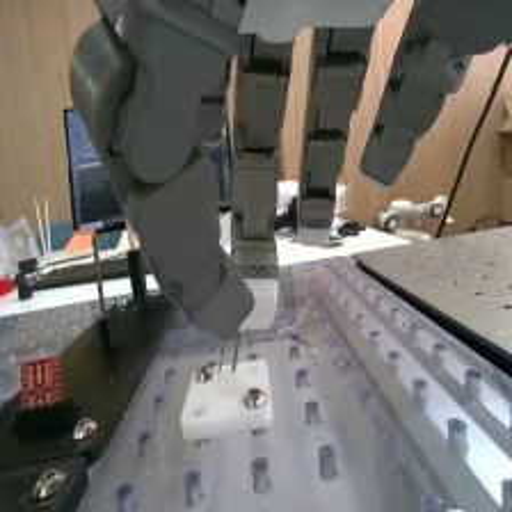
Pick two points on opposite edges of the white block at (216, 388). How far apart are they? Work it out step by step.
True size ≈ 3.9 cm
Opposite edges: (185, 395), (268, 378)
Apparent size = √((268 − 185)² + (395 − 378)²) = 85 px
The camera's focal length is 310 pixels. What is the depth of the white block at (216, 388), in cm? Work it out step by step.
Distance from the camera = focal length × true size ÷ apparent size = 310 × 3.9 ÷ 85 = 14.2 cm
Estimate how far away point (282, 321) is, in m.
0.229
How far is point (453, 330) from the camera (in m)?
0.197
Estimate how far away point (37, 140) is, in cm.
258.5
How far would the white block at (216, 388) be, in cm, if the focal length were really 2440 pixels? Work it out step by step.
Distance from the camera = focal length × true size ÷ apparent size = 2440 × 3.9 ÷ 85 = 112.0 cm
